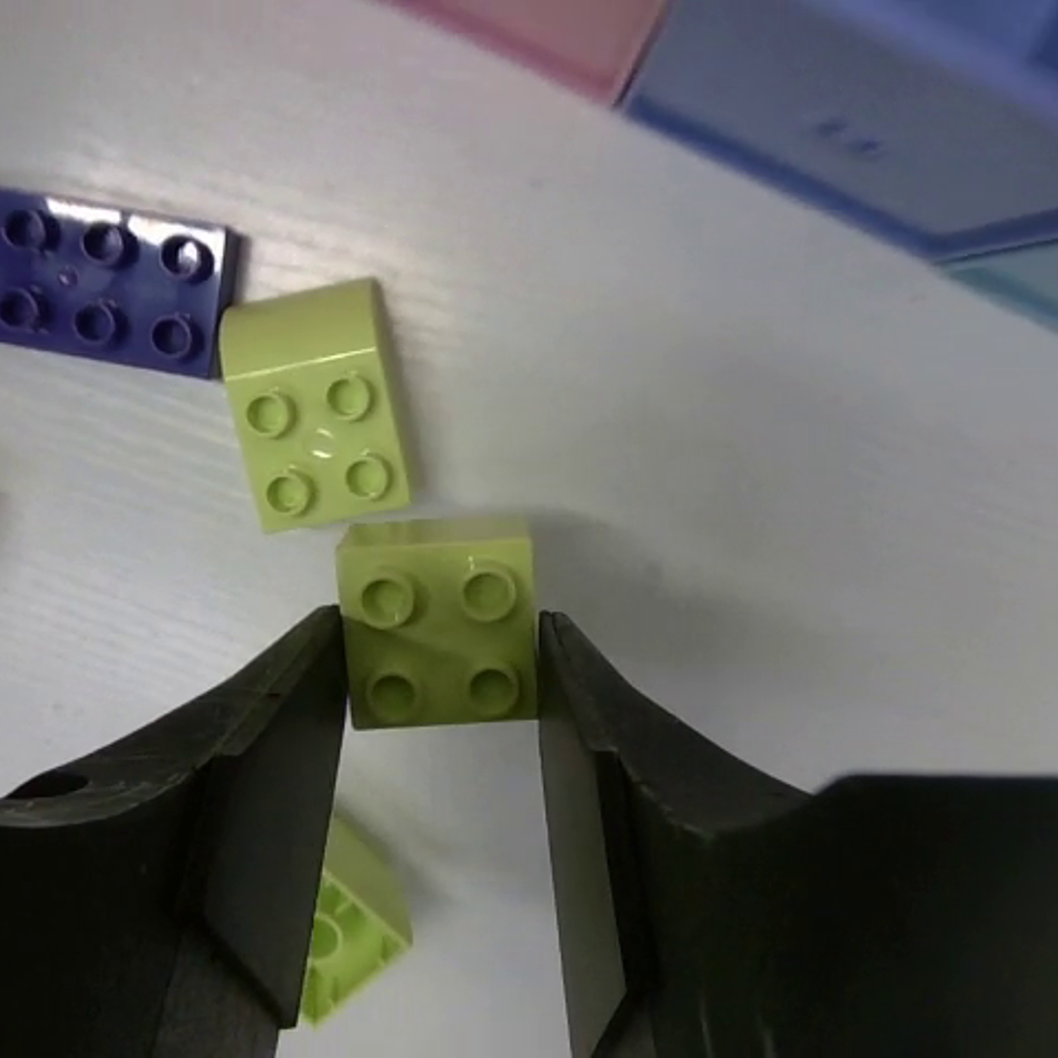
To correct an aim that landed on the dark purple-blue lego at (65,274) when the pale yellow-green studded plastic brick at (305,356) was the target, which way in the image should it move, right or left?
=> right
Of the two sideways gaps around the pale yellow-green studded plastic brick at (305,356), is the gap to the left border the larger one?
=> no
